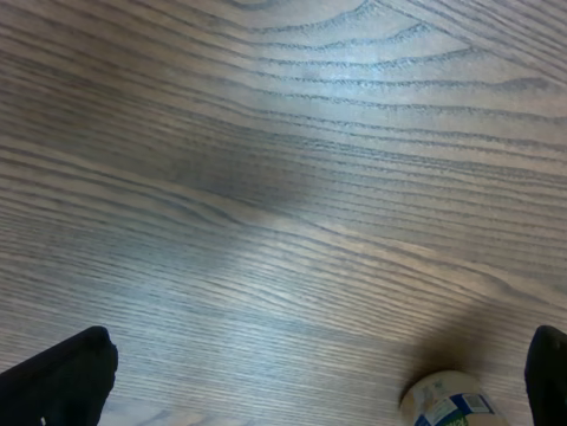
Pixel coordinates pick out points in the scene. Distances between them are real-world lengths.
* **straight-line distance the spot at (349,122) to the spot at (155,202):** 11.8 cm
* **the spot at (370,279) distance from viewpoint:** 25.0 cm
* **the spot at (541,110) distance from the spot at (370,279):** 14.7 cm
